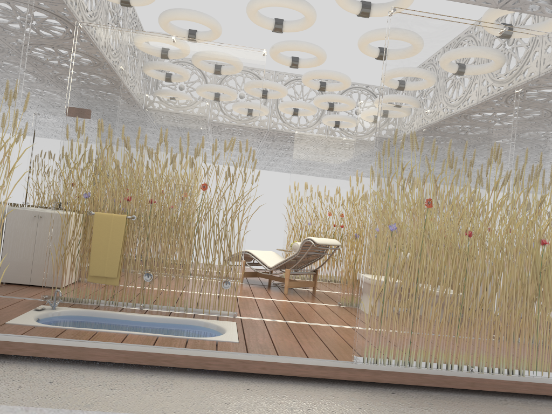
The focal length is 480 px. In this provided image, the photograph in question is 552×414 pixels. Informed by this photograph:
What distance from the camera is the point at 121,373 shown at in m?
3.18

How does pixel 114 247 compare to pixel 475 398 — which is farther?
pixel 114 247

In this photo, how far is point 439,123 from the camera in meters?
3.52

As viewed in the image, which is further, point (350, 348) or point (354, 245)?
point (354, 245)

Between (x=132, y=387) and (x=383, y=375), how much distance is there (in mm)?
1734

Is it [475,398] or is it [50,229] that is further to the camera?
[50,229]

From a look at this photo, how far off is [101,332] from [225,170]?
1.84 m

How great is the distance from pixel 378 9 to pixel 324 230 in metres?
4.61

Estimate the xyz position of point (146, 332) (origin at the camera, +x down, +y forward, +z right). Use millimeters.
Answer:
(1006, 3835, -1036)

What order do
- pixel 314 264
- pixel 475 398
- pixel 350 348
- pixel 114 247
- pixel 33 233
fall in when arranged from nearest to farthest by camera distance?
1. pixel 475 398
2. pixel 350 348
3. pixel 114 247
4. pixel 33 233
5. pixel 314 264

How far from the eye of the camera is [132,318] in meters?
4.18

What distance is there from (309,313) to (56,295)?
2.55 m

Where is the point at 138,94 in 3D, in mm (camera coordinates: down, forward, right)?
(-1059, 4505, -1293)

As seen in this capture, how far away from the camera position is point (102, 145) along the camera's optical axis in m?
4.45

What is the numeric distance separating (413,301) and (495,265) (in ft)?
2.25

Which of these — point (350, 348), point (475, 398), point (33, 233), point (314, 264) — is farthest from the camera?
point (314, 264)

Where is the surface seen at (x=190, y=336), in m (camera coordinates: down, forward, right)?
(1.04, 3.85, -0.69)

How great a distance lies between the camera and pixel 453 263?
351 cm

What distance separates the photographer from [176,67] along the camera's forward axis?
14.9ft

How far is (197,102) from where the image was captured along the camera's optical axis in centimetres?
456

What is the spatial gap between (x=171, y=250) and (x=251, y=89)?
5.64ft

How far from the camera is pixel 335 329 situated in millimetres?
4531

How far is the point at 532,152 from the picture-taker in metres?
3.60
